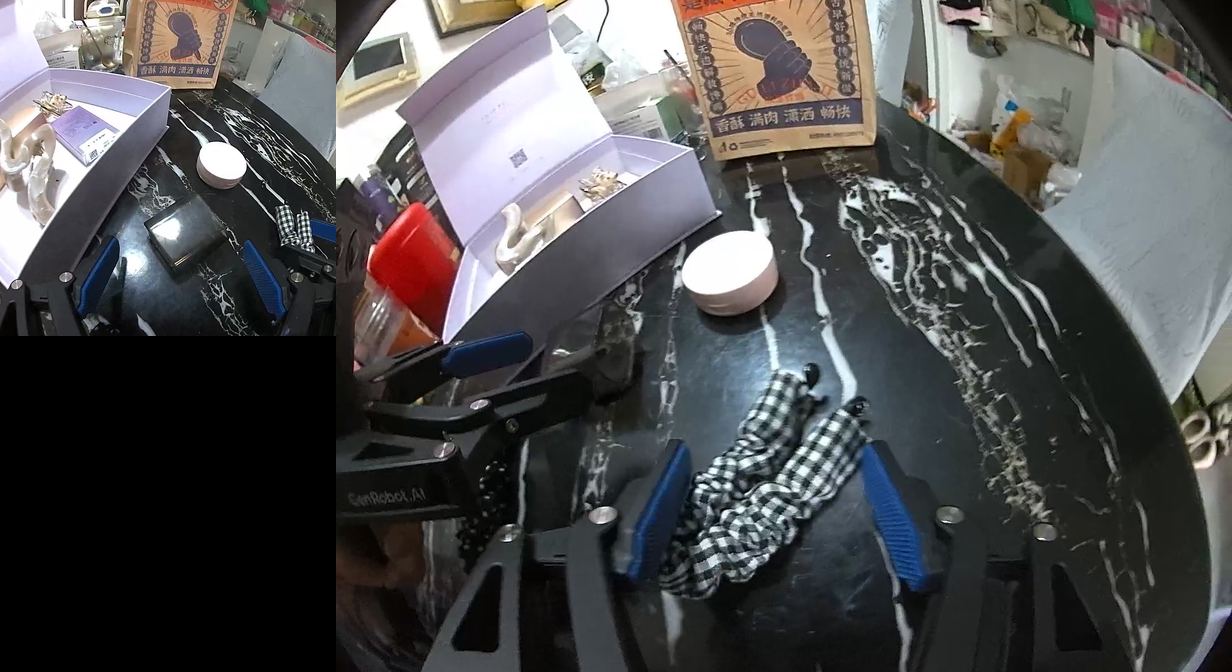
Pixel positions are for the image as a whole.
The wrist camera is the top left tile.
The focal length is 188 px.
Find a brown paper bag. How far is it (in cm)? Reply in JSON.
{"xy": [180, 32], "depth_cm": 20.3}
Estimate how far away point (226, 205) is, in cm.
17.6
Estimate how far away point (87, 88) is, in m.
0.211
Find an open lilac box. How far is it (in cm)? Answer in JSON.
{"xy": [107, 171], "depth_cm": 12.7}
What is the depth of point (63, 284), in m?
0.063
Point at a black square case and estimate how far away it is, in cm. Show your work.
Position in the image: (188, 234)
Opposite edges: (157, 252), (215, 214)
Apparent size = √((215 − 157)² + (252 − 214)²) = 69 px
True size ≈ 4.6 cm
Distance = focal length × true size / apparent size = 188 × 4.6 / 69 = 12.5 cm
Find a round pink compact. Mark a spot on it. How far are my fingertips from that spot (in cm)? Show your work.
Where the fingertips would meet: at (179, 237), depth ≈ 13.1 cm
Round pink compact: at (222, 164), depth ≈ 17.5 cm
Ahead = object depth − fingertip depth = 17.5 − 13.1 = 4.4 cm
Right of the fingertips ≈ 4.0 cm
Down from the fingertips ≈ -5.7 cm
Total distance = √(ahead² + right² + down²) = √(4.4² + 4.0² + (-5.7)²) = 8.2 cm
